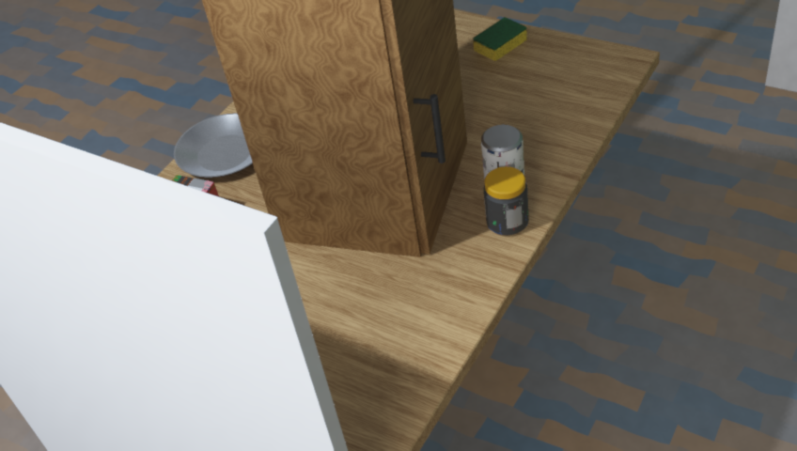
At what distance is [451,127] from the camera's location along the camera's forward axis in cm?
158.2

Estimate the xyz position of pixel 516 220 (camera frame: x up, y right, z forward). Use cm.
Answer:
(0.8, 18.6, 151.1)

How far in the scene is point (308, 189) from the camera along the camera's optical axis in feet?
4.871

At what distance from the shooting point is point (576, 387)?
2322 millimetres

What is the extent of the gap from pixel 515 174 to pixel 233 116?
0.604 metres

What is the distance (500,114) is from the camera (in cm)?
175.8

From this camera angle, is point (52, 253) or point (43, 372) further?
point (43, 372)

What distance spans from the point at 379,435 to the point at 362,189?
0.372 meters

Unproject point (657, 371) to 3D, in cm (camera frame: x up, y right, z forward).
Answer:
(-35.4, 62.7, 232.5)

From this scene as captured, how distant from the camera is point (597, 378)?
2334 millimetres

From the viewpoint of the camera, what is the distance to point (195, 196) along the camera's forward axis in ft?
2.814

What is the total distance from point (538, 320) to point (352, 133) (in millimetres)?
1244

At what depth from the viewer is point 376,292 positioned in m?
1.489

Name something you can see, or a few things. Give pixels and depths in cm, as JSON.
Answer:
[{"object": "plate", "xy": [213, 147], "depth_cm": 178.8}, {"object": "jar", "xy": [506, 200], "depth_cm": 148.2}]

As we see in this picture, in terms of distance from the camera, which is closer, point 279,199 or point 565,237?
point 279,199

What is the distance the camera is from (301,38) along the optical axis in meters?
1.276

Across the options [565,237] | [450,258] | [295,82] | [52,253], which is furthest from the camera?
[565,237]

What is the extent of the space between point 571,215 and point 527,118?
1.041m
